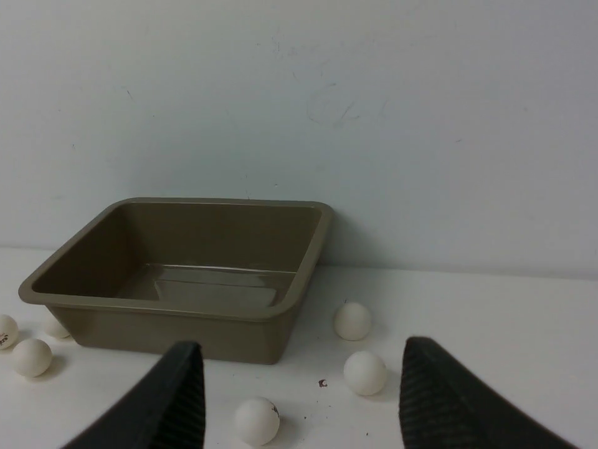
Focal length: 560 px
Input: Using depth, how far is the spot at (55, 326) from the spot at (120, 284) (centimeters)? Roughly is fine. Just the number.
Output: 11
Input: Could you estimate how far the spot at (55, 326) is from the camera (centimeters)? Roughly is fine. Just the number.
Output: 64
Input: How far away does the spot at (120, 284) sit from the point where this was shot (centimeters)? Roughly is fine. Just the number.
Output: 73
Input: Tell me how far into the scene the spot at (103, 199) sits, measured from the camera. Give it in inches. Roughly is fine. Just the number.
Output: 31
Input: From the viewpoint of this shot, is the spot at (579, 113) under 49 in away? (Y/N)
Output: Y
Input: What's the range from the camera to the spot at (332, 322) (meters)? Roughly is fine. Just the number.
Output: 0.63
